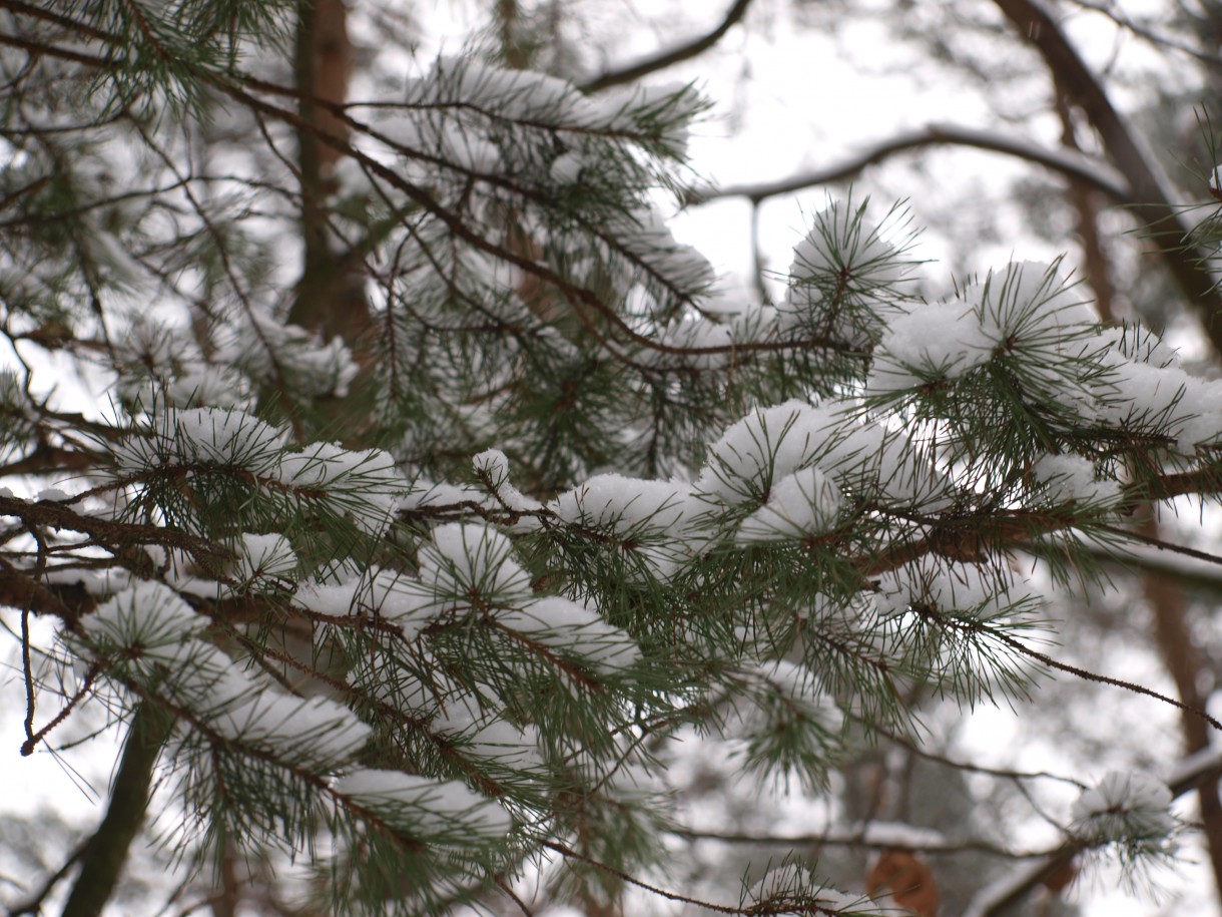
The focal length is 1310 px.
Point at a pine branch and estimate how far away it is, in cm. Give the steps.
Location: (933, 138)
Opposite edges: (687, 197), (1112, 167)
Span in pixels = √((1112 − 687)² + (197 − 167)²) = 426 px
True span ≈ 65.0 cm
Depth = focal length × true span ÷ span in pixels = 1310 × 65.0 ÷ 426 = 199.9 cm
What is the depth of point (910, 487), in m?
0.839
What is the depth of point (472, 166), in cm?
121.3
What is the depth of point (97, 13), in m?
1.015
